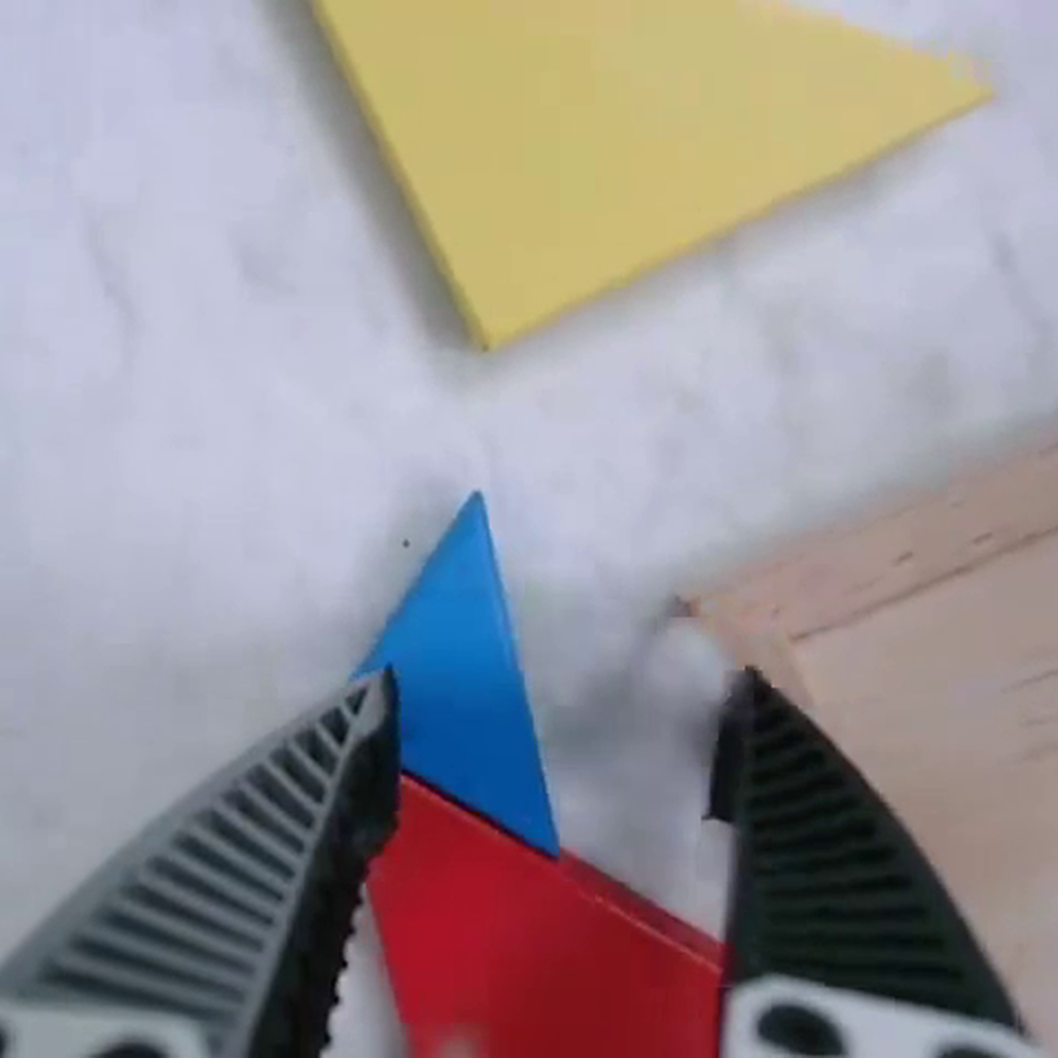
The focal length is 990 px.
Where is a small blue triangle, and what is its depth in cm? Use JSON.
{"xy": [466, 717], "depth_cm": 12.7}
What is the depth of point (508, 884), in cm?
12.9
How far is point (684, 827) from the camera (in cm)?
13.6
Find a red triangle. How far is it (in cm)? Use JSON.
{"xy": [521, 953], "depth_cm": 13.0}
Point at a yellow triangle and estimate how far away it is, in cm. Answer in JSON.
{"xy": [569, 142], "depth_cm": 11.8}
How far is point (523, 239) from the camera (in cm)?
11.9
